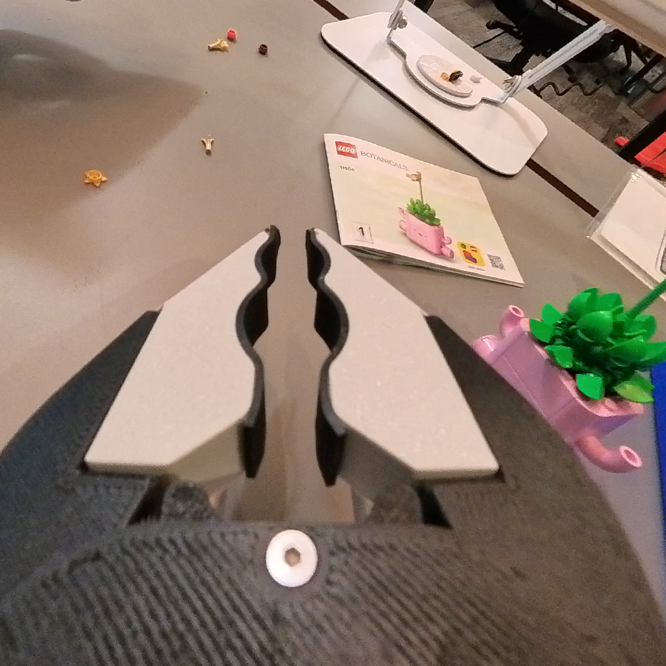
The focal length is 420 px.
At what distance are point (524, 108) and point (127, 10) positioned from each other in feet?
1.303

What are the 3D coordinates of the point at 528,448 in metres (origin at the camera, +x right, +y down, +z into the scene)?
(0.031, 0.017, 0.074)

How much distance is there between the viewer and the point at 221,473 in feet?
0.239

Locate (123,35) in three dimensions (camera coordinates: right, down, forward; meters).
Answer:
(-0.142, -0.202, 0.244)

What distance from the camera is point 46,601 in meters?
0.048

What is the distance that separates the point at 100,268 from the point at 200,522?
0.490 feet

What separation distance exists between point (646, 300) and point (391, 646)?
16.7 centimetres

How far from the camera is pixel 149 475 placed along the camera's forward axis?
6.5 cm

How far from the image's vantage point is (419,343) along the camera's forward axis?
0.090 metres

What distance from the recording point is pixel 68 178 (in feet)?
0.599

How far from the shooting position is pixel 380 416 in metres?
0.076

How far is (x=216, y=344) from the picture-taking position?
85 millimetres

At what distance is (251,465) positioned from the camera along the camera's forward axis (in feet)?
0.269

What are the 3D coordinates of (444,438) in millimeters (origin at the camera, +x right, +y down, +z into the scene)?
(18, 16, 73)

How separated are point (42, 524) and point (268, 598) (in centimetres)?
3.3

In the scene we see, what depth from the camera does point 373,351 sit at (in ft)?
0.287
